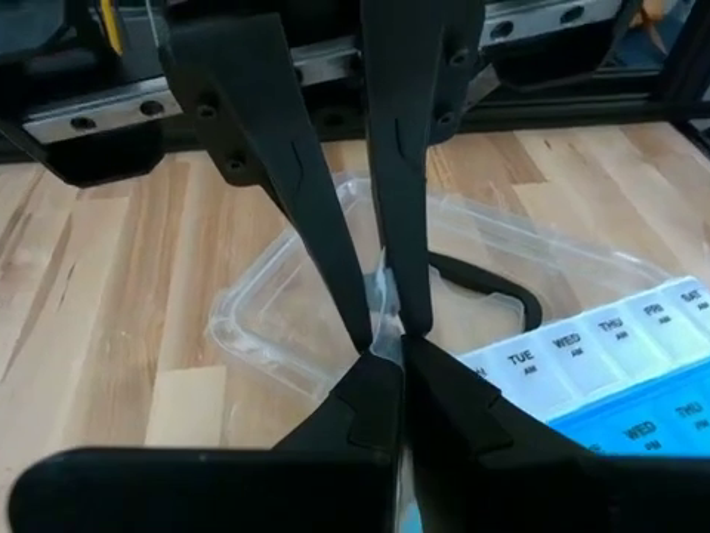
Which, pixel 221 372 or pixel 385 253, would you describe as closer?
pixel 385 253

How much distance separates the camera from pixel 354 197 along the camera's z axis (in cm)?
37.8

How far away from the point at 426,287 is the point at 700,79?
47.0 centimetres

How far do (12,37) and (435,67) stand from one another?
9.9 centimetres

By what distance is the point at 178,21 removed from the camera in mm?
109

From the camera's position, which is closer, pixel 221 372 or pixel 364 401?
pixel 364 401

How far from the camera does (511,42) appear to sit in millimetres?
151

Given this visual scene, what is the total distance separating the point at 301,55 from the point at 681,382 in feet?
0.703

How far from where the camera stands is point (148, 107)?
0.134 meters

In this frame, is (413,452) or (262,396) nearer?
(413,452)

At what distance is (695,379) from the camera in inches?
8.63

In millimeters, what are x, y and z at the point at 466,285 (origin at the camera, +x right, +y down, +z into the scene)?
(72, 12, 315)

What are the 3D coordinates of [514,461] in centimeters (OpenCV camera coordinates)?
(1.8, 2.2, 5.4)

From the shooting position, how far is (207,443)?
0.797ft

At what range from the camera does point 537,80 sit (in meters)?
0.162

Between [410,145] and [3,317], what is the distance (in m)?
0.304

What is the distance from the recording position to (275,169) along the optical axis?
0.110m
